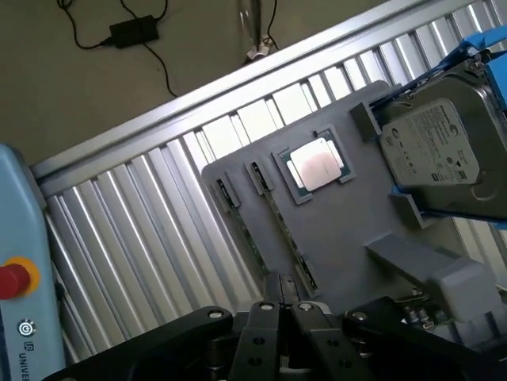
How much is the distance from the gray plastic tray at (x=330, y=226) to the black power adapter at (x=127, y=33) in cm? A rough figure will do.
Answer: ~115 cm
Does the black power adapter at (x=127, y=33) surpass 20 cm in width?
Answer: no
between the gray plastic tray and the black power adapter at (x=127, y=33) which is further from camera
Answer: the black power adapter
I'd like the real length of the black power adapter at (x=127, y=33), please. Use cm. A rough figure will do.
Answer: ~18 cm
